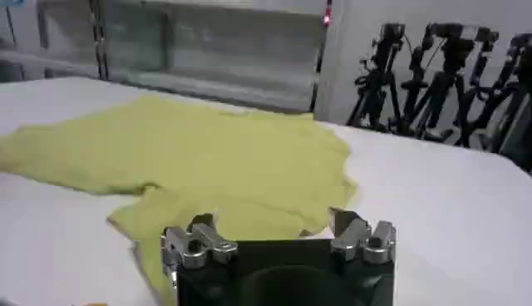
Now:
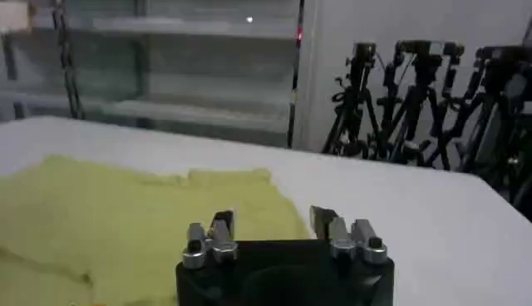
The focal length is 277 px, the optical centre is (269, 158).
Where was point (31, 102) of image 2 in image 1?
[61, 69]
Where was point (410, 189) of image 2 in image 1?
[434, 161]
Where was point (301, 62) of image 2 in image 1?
[326, 43]
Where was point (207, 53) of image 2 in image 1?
[233, 29]
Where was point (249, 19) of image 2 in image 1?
out of view
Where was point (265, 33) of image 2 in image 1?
[294, 9]
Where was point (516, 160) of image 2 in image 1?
out of view
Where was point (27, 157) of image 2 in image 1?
[69, 110]
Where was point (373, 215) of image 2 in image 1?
[398, 179]
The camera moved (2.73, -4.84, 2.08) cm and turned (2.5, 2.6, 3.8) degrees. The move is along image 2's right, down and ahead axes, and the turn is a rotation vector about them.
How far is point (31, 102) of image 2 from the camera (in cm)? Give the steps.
Same point in image 1: (61, 69)
Lens distortion: small
Without the rotation = (61, 69) rotated by (-2.5, -2.6, -3.8) degrees = (38, 94)
Disparity in y = 94 - 102 = -8 px, too small to triangulate
Estimated depth: about 140.0 cm
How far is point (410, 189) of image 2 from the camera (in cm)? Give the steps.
Same point in image 1: (434, 161)
Lens distortion: small
Without the rotation = (434, 161) rotated by (-2.5, -2.6, -3.8) degrees = (418, 163)
Disparity in y = 163 - 189 = -26 px
Pixels from centre = 163 - 158 = 5 px
Depth = (focal length * move down - pixels from centre * move ahead) / disparity = (277 * (-4.84) - 5 * 2.08) / (-26) = (-1340.68 - 10.4) / (-26) = -1351.08 / (-26) = 52.0 cm
